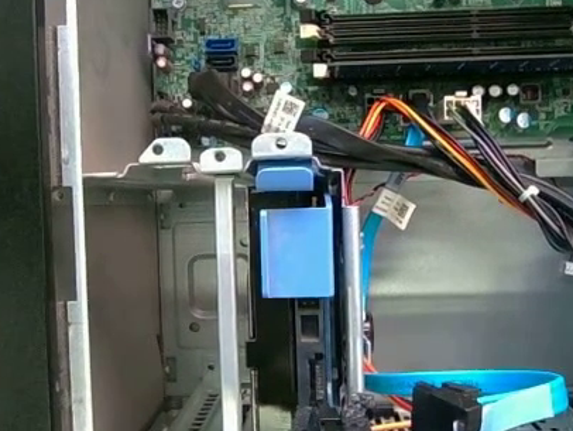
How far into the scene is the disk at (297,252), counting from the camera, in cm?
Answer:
Roughly 16 cm from the viewpoint.
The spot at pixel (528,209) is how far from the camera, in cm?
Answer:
Its depth is about 24 cm.
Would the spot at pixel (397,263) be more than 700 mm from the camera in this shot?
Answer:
No
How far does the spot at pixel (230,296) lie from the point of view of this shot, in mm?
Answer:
I'd estimate 166 mm.
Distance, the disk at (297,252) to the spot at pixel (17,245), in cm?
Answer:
roughly 8 cm
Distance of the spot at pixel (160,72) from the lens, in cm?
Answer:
The camera is 30 cm from the spot at pixel (160,72).
